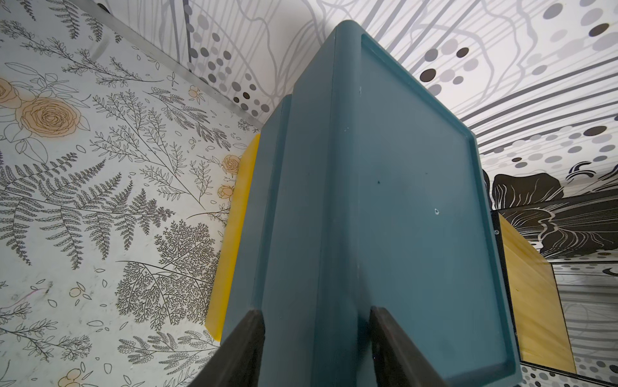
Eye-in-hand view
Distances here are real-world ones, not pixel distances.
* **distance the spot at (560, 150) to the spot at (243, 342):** 45 centimetres
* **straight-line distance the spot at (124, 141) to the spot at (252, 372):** 27 centimetres
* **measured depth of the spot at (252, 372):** 8 centimetres
